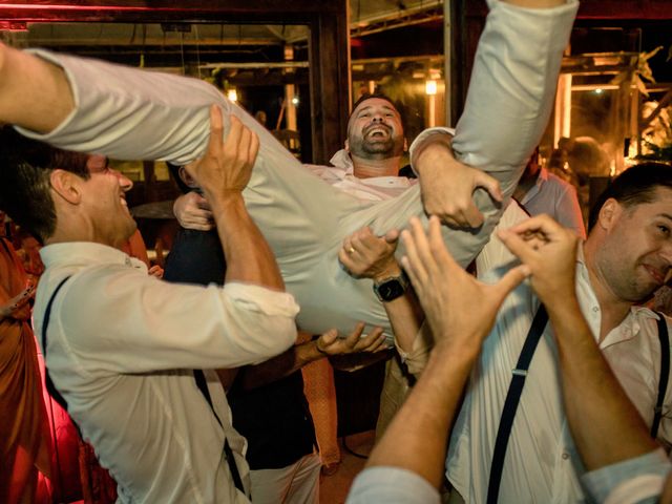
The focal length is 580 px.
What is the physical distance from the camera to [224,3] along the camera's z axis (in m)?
3.69

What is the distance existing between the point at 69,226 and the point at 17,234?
8.21 ft

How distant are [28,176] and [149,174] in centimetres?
267

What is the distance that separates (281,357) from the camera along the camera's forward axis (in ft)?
6.92

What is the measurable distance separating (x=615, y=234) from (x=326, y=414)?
2.30m

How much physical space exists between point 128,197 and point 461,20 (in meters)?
2.65

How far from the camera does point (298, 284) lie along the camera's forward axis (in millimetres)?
1642

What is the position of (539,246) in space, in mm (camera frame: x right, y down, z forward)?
(384, -11, 1094)

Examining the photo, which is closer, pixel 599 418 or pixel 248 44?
pixel 599 418

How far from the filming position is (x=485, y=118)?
1.01 metres

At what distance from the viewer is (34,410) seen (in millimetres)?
3100

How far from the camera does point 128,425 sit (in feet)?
4.37

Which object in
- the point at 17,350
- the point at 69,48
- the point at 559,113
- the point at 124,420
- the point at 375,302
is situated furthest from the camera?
the point at 559,113

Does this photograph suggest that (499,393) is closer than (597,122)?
Yes

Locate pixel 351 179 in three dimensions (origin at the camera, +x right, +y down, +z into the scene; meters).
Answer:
(0.07, -0.36, 2.85)

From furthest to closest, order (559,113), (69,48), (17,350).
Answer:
(559,113), (69,48), (17,350)

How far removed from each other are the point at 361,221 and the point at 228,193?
422mm

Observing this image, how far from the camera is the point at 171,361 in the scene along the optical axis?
1.17m

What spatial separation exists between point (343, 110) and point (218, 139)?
2882 millimetres

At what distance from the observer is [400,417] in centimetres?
95

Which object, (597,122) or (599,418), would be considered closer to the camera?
(599,418)

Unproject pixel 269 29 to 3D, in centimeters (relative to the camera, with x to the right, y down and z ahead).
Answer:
(-46, -153, 399)

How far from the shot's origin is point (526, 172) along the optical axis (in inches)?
148
